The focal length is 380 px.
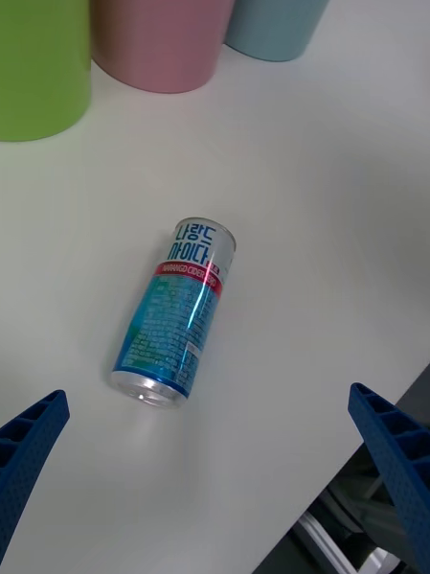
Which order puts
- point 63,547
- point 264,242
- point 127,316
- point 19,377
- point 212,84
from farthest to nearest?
point 212,84, point 264,242, point 127,316, point 19,377, point 63,547

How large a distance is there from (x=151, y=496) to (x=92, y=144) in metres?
0.30

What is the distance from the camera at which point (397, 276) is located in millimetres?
363

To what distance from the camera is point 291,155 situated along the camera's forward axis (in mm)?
412

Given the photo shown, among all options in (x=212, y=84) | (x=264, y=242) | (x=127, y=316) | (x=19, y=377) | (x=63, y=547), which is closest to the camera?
(x=63, y=547)

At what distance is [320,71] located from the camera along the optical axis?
0.51 m

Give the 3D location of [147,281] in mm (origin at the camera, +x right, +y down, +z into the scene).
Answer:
(-54, -5, 302)

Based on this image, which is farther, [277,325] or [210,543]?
[277,325]

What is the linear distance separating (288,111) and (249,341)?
30.0cm

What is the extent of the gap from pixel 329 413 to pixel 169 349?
140 millimetres

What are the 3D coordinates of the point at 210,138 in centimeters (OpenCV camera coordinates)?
(-0.5, -15.6, 39.7)

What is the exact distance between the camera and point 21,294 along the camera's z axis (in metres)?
0.27

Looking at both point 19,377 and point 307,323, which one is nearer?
point 19,377

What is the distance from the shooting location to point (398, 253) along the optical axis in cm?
37.7

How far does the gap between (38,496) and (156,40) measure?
15.33 inches

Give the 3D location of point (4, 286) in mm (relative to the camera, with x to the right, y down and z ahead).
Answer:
(-155, -1, 274)

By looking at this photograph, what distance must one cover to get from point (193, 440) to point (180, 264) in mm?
120

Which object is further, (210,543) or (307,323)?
(307,323)

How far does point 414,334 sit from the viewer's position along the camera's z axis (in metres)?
0.34

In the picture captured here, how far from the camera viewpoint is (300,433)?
27.3 cm

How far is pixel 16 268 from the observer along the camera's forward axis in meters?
0.28

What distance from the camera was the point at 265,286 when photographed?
0.32 meters

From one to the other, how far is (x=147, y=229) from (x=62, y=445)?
0.587 ft
